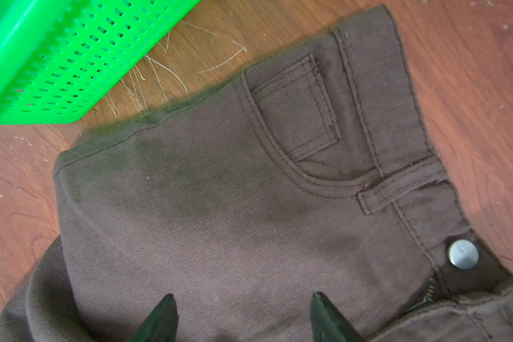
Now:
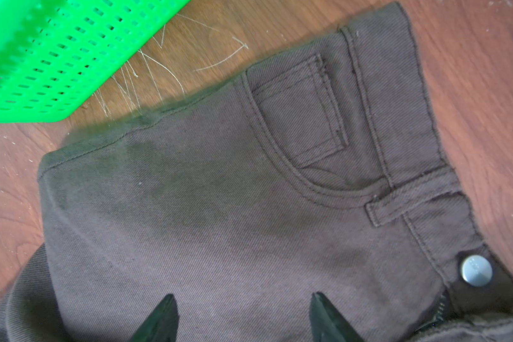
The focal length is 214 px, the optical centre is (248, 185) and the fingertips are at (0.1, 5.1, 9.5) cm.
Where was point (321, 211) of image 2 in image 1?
[315, 200]
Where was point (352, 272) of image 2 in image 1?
[345, 256]
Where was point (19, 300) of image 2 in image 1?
[37, 287]
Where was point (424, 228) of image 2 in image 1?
[413, 214]
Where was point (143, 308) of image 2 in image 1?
[150, 295]
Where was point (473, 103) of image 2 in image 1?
[458, 97]
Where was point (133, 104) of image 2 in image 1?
[141, 105]
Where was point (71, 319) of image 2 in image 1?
[85, 305]
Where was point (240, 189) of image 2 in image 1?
[240, 181]
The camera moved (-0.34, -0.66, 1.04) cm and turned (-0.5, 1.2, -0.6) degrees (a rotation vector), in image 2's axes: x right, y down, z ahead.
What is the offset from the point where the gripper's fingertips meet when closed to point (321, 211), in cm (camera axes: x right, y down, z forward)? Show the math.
In image 1: (315, 200)
Lens distortion: small
Without the rotation = (315, 200) rotated by (0.5, -1.2, 0.6) degrees = (310, 199)
Disparity in y = 199 − 211 = -12 px
Pixels from centre = 199 − 185 = 14 px
Depth = (focal length × move down − pixels from centre × move ahead) / disparity = (214 × (-0.66) − 14 × 1.04) / (-12) = (-141.24 − 14.56) / (-12) = -155.8 / (-12) = 13.0 cm
Right of the camera = (x − centre x) × depth / focal length = (321 − 248) × 13.0 / 214 = 4.4 cm
Down from the camera = (y − centre y) × depth / focal length = (211 − 185) × 13.0 / 214 = 1.6 cm
Offset = (right, down, depth) − fingertips = (4.4, 1.6, 13.0) − (0.1, 5.1, 9.5) = (4.3, -3.5, 3.5) cm
Between the fingers? no
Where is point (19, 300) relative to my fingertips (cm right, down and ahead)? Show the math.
In image 1: (37, 287)
Lens distortion: small
Without the rotation = (37, 287) rotated by (0.5, -1.2, 0.6) degrees = (28, 285)
Disparity in y = 285 − 300 = -15 px
Pixels from centre = 285 − 185 = 100 px
Depth = (focal length × move down − pixels from centre × move ahead) / disparity = (214 × (-0.66) − 100 × 1.04) / (-15) = (-141.24 − 104) / (-15) = -245.24 / (-15) = 16.3 cm
Right of the camera ≈ -17.5 cm
Down from the camera ≈ 8.2 cm
Offset = (right, down, depth) − fingertips = (-17.5, 8.2, 16.3) − (0.1, 5.1, 9.5) = (-17.6, 3.1, 6.8) cm
Between the fingers? no
